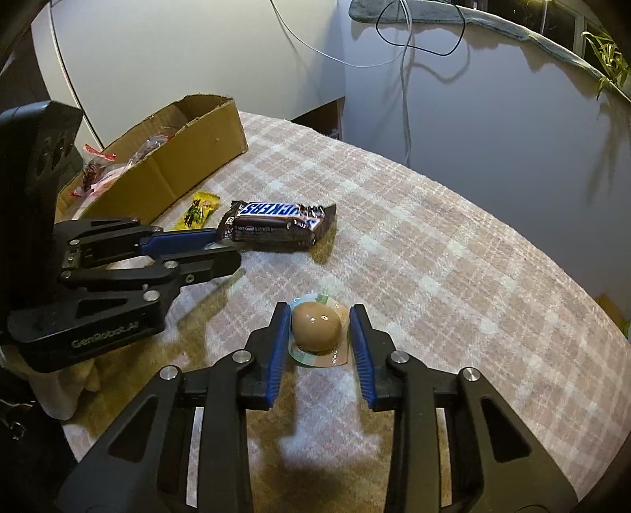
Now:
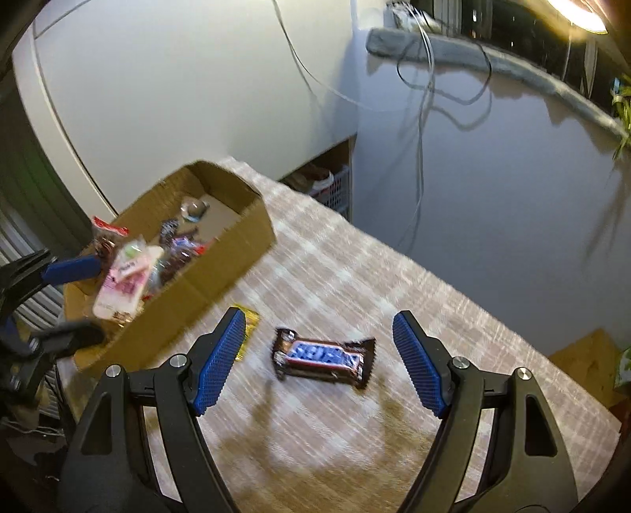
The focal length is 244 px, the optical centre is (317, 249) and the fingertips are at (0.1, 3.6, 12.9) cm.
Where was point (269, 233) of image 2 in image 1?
[241, 138]
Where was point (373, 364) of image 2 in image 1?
[333, 233]
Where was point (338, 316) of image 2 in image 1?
[298, 194]
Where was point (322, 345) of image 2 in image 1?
[277, 204]
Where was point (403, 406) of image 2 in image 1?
[372, 284]
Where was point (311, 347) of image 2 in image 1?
[264, 205]
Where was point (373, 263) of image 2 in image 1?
[339, 155]
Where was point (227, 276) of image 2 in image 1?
[197, 176]
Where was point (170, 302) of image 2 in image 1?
[138, 187]
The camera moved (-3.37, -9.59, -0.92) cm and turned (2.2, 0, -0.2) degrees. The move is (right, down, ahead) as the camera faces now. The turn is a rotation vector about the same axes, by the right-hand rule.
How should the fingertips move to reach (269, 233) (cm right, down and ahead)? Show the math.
In image 1: (241, 138)
Lens distortion: too large to triangulate
Depth: about 24.7 cm
Right of the camera = (x - centre x) * depth / focal length = (269 - 317) * 24.7 / 244 = -4.9 cm
Down from the camera = (y - centre y) * depth / focal length = (233 - 249) * 24.7 / 244 = -1.6 cm
From the fingertips = (right, down, depth) - fingertips = (-4.9, -1.6, 24.7) - (0.1, 3.6, 12.9) = (-5.0, -5.2, 11.8) cm
Is that point where the fingertips would close? no
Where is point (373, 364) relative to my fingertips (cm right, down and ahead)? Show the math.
In image 1: (333, 233)
Lens distortion: too large to triangulate
Depth: about 17.0 cm
Right of the camera: about 4.3 cm
Down from the camera: about 8.9 cm
From the fingertips = (right, down, depth) - fingertips = (4.3, 8.9, 17.0) - (0.1, 3.6, 12.9) = (4.2, 5.3, 4.1) cm
Is that point where the fingertips would close? no
